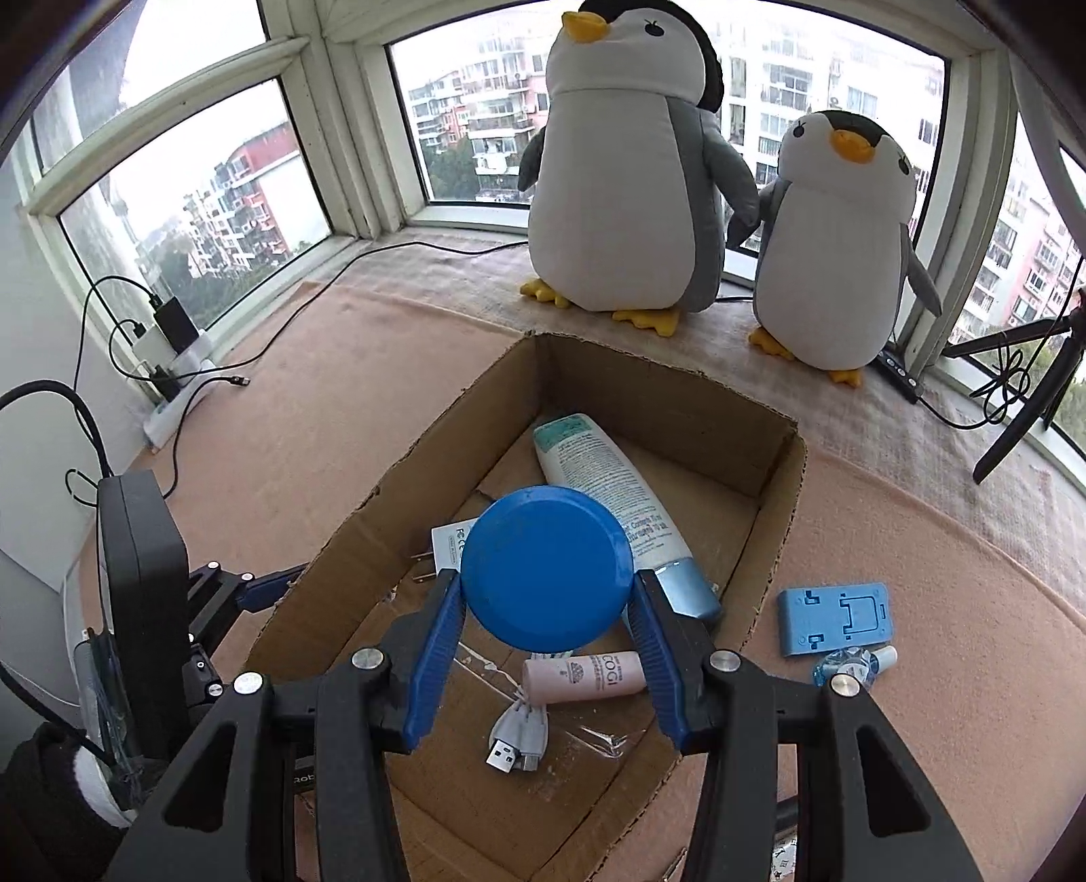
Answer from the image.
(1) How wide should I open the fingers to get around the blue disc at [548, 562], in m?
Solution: I'd estimate 0.047 m.
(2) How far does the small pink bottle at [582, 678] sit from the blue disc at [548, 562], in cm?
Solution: Estimated: 7.9 cm.
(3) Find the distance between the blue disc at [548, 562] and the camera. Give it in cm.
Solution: The blue disc at [548, 562] sits about 11.0 cm away.
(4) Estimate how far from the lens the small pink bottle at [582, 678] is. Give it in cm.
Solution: Depth: 15.8 cm.
